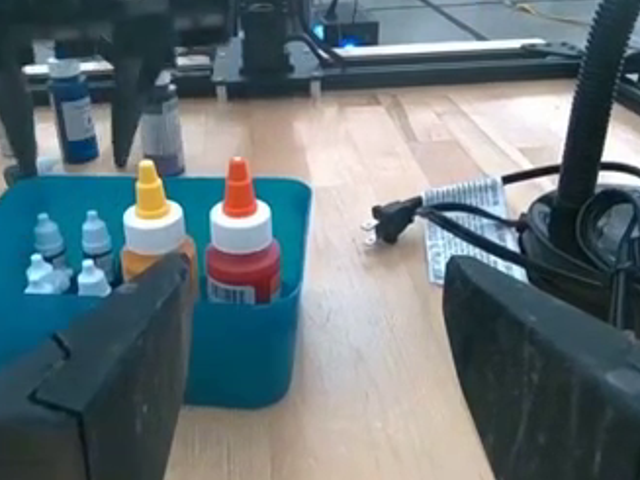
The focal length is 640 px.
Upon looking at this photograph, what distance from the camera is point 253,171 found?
547mm

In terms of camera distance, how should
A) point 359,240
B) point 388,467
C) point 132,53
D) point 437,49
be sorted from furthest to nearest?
point 437,49
point 359,240
point 132,53
point 388,467

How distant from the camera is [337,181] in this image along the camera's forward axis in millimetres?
529

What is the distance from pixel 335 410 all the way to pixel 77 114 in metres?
0.372

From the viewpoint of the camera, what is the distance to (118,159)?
0.311 meters

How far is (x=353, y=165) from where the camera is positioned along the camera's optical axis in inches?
21.93

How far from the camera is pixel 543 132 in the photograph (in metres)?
0.613

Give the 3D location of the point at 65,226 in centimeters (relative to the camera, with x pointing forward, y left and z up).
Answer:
(36.5, 15.1, 0.8)

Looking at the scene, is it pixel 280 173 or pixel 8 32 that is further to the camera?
pixel 280 173

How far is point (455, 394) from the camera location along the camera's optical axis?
321 mm

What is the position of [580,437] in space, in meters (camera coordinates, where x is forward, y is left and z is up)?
(0.073, -0.028, -0.021)

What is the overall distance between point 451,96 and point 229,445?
523 millimetres

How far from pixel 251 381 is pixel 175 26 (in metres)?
0.184

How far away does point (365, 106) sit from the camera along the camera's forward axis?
0.691 metres

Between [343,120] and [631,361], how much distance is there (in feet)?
1.944

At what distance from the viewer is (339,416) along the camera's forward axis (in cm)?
30.7

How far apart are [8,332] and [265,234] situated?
0.409 feet

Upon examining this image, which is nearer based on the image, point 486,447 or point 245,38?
point 486,447

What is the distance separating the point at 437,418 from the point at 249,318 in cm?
10.3

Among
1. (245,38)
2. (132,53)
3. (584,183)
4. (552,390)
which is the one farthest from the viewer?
(245,38)

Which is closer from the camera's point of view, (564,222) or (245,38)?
(564,222)

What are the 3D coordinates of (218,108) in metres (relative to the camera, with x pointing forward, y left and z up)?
(0.695, 0.114, 0.146)

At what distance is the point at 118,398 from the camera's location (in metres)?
0.069
